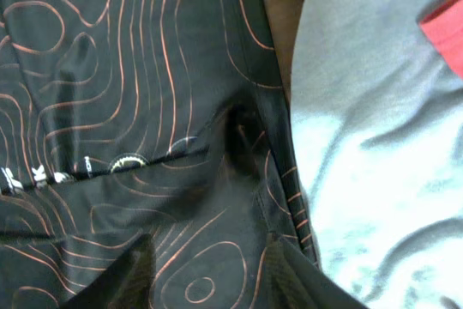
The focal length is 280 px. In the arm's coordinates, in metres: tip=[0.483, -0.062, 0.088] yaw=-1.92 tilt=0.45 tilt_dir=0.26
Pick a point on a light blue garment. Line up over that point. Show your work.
Light blue garment: pixel (388, 112)
Where the gripper would land: (247, 197)
Error right in the image ≈ 0.079 m
Error up in the image ≈ 0.055 m
Image right, in the arm's axes = (cos(yaw), sin(yaw)) = (cos(-1.92), sin(-1.92)) = (-0.342, -0.940)
Image up, in the arm's axes = (-sin(yaw), cos(yaw)) = (0.940, -0.342)
Move = error right × image right + error up × image up = 0.079 × (-0.342, -0.940) + 0.055 × (0.940, -0.342) = (0.025, -0.093) m
Goal = tip + move = (0.483, -0.062) + (0.025, -0.093) = (0.508, -0.155) m
Length of the move = √(0.025² + (-0.093)²) = 0.096 m
Lined up already (within 0.02 m)? 0.096 ≥ 0.02, so no
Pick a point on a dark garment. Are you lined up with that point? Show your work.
Dark garment: pixel (122, 205)
Where the gripper would land: (247, 197)
Error right in the image ≈ -0.096 m
Error up in the image ≈ -0.013 m
Image right, in the arm's axes = (cos(yaw), sin(yaw)) = (cos(-1.92), sin(-1.92)) = (-0.342, -0.940)
Image up, in the arm's axes = (-sin(yaw), cos(yaw)) = (0.940, -0.342)
Move = error right × image right + error up × image up = -0.096 × (-0.342, -0.940) + (-0.013) × (0.940, -0.342) = (0.021, 0.095) m
Goal = tip + move = (0.483, -0.062) + (0.021, 0.095) = (0.504, 0.033) m
Length of the move = √(0.021² + 0.095²) = 0.097 m
Lined up (within 0.02 m)? 0.097 ≥ 0.02, so no
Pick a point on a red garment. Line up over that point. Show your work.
Red garment: pixel (453, 26)
Where the gripper would land: (247, 197)
Error right in the image ≈ 0.103 m
Error up in the image ≈ 0.096 m
Image right, in the arm's axes = (cos(yaw), sin(yaw)) = (cos(-1.92), sin(-1.92)) = (-0.342, -0.940)
Image up, in the arm's axes = (-sin(yaw), cos(yaw)) = (0.940, -0.342)
Move = error right × image right + error up × image up = 0.103 × (-0.342, -0.940) + 0.096 × (0.940, -0.342) = (0.055, -0.130) m
Goal = tip + move = (0.483, -0.062) + (0.055, -0.130) = (0.538, -0.192) m
Length of the move = √(0.055² + (-0.130)²) = 0.141 m
Lined up already (within 0.02 m)? 0.141 ≥ 0.02, so no
